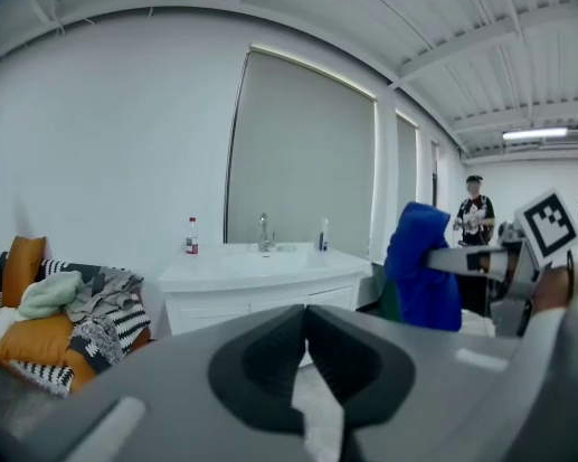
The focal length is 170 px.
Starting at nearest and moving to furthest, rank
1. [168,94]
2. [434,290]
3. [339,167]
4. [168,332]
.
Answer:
[434,290], [168,94], [168,332], [339,167]

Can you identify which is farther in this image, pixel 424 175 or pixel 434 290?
pixel 424 175

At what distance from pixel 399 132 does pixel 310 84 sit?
55.76 inches

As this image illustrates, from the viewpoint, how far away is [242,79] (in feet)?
3.419

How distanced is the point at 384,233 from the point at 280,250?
1.216 metres

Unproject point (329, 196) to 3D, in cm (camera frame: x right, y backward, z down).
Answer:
(37.2, -151.0, -32.2)

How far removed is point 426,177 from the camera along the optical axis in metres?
2.015

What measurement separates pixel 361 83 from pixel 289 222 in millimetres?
1688

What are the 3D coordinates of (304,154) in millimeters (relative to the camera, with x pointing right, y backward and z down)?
(130, -1357, -654)

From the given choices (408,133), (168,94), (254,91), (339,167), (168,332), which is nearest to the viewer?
(168,94)

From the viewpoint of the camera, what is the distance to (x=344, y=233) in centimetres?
164.4

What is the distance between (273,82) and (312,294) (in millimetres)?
1639

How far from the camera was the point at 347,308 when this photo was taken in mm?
924

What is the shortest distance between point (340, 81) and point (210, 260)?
6.621ft

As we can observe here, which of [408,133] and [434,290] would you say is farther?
[408,133]

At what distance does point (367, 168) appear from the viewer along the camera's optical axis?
5.399 ft

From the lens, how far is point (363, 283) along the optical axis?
5.031 feet

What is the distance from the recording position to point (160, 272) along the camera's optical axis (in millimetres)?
947

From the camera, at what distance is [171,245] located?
96.5 centimetres

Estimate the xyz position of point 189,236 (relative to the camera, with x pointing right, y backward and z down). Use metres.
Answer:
(-0.527, -0.832, 0.033)

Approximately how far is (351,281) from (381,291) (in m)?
0.688

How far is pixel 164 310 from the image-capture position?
3.174 ft

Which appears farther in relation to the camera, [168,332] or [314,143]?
[314,143]
